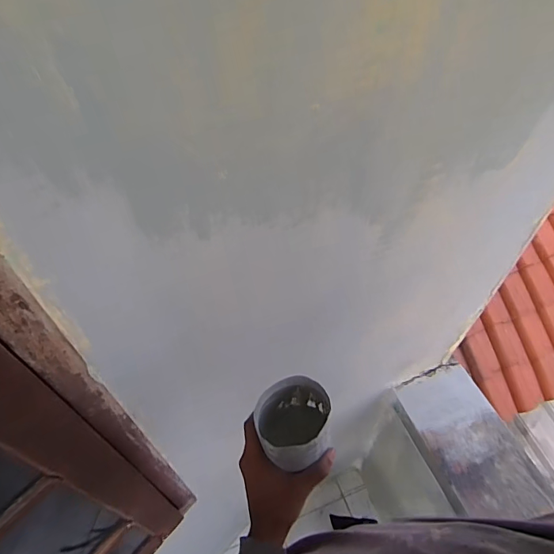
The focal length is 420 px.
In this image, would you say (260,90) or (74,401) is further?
(74,401)

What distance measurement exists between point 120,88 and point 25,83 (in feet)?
0.200

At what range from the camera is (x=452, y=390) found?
3.929 ft

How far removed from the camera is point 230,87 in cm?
33.6

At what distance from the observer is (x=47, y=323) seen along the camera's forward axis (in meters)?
0.402

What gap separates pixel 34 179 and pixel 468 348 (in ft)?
9.071

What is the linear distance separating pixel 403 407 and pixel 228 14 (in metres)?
1.076

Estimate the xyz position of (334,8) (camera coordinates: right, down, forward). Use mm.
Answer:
(44, -208, 326)

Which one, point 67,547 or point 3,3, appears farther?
point 67,547

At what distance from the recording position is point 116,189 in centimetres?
36.7

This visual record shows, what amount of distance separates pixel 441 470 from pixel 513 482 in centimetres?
17.4

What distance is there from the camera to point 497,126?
1.700 feet

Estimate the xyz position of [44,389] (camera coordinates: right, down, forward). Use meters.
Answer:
(-0.245, 0.118, 0.443)

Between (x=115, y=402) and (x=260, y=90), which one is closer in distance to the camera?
(x=260, y=90)

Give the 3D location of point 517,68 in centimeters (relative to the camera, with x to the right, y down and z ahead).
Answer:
(26.3, -22.8, 46.1)

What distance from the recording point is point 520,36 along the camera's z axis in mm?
431

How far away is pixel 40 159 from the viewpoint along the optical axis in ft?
1.018

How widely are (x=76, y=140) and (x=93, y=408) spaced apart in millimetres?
350

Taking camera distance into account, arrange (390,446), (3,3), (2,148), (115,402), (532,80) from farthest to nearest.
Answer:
(390,446) > (115,402) > (532,80) > (2,148) > (3,3)

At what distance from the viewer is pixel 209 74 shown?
32.4cm

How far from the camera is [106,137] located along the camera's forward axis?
33.1 centimetres

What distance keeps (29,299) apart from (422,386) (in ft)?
3.488

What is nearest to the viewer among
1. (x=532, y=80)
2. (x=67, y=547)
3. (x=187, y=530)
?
(x=532, y=80)
